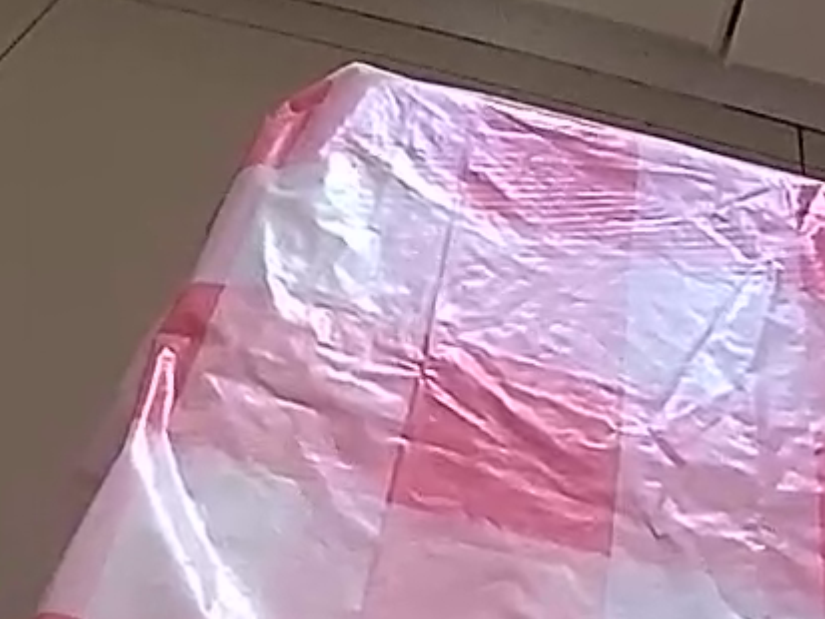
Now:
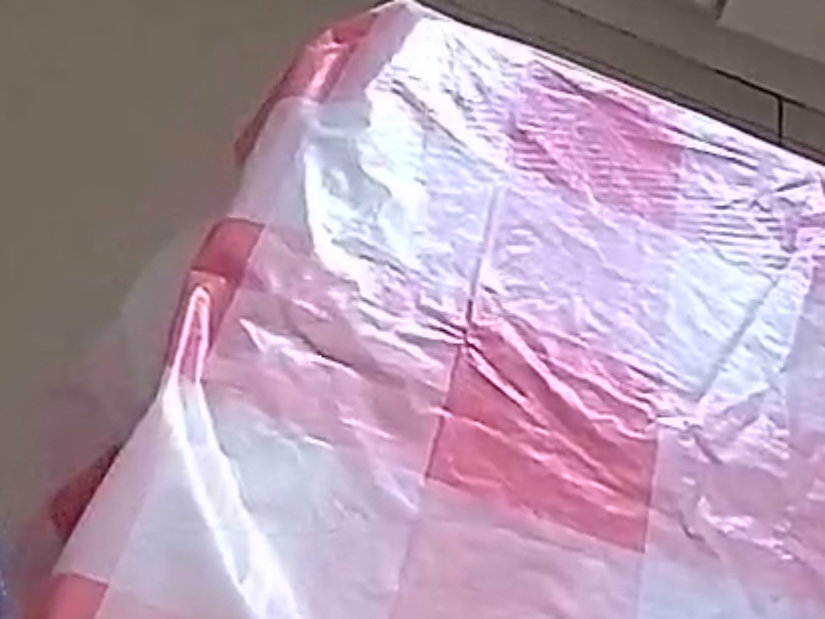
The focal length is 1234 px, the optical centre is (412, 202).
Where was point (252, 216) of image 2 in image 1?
[214, 279]
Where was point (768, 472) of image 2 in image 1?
[736, 468]
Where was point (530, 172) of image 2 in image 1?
[483, 210]
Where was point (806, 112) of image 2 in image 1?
out of view
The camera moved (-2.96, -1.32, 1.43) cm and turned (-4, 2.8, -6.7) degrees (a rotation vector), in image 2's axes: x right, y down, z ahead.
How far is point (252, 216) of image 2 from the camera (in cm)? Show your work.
Match in image 1: (214, 279)
Lens distortion: small
Without the rotation = (214, 279) rotated by (4, -2.8, 6.7) degrees = (149, 166)
Shift in x = 149 - 252 = -103 px
Pixels from centre = 149 - 412 = -263 px
Depth = (focal length × move right - pixels from centre × move ahead) / shift = (1234 × (-2.96) - (-263) × 1.43) / (-103) = (-3652.64 - (-376.09)) / (-103) = -3276.55 / (-103) = 31.8 cm
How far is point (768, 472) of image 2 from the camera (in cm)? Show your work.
Match in image 1: (736, 468)
Lens distortion: too large to triangulate
Estimated depth ≈ 30.1 cm
